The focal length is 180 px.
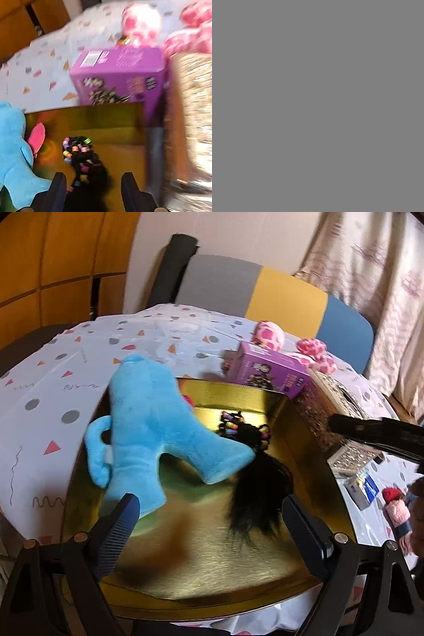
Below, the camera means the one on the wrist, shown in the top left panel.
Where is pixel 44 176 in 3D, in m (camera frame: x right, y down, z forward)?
(-0.092, 0.105, 0.248)

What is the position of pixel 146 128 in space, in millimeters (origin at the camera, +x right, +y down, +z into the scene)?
(58, 32, 257)

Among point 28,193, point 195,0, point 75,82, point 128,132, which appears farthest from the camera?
point 195,0

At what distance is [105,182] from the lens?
0.220 m

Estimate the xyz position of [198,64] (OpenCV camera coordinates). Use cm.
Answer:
(10.0, -4.8, 17.7)

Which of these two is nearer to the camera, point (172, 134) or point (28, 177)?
point (172, 134)

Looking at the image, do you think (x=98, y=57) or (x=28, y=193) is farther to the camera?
(x=98, y=57)

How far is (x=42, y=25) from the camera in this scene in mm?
1177

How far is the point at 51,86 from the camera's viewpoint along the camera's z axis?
0.411 m

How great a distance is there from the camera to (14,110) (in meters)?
0.266

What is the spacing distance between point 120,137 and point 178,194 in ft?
0.500

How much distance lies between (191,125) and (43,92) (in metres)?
0.354

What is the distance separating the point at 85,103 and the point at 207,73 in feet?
0.547

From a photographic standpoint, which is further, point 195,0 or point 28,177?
point 195,0

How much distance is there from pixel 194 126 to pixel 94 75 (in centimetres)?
13.5

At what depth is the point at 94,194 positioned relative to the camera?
20.2cm

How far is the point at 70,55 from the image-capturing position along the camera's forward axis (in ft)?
1.603

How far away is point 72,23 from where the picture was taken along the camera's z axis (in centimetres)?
76.2

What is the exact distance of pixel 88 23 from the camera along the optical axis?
2.083ft

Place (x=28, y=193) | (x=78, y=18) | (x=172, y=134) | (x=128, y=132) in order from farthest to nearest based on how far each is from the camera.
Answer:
1. (x=78, y=18)
2. (x=128, y=132)
3. (x=28, y=193)
4. (x=172, y=134)

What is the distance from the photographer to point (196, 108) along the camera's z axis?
0.455 feet

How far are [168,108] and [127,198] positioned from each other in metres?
0.115

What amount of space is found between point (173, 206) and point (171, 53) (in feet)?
0.581
